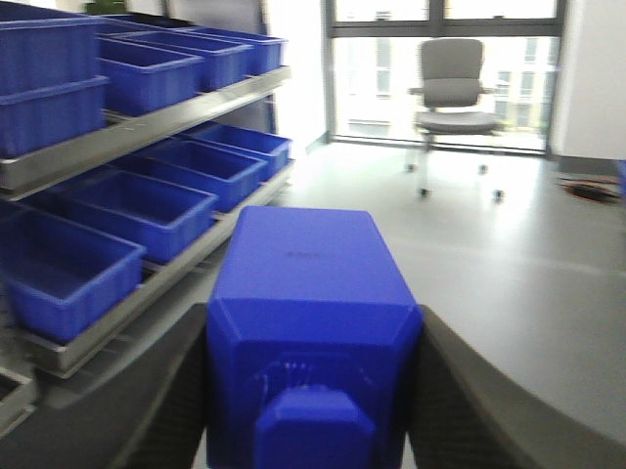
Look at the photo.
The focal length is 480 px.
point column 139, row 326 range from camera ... 1.799 metres
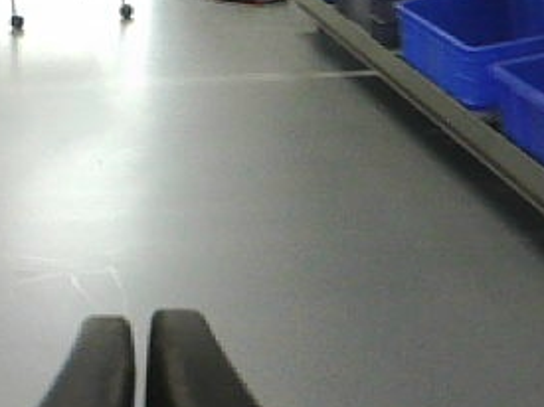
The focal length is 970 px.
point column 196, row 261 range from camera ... 2.029 metres
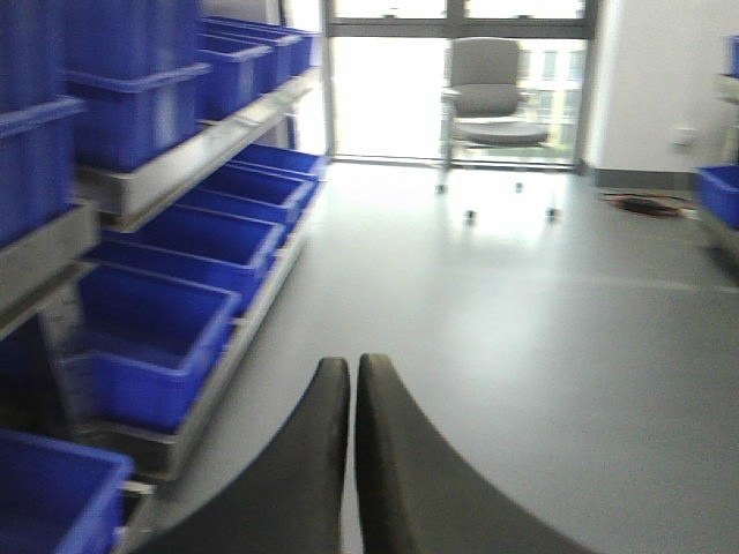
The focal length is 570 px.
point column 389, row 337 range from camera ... 1.957 metres
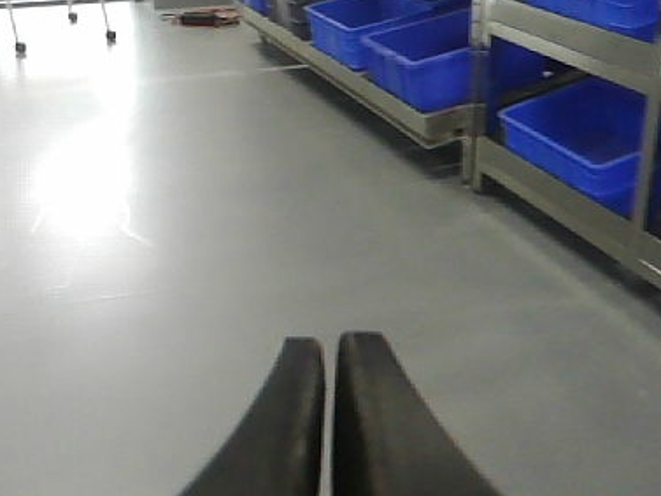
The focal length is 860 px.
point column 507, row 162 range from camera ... 2.316 metres
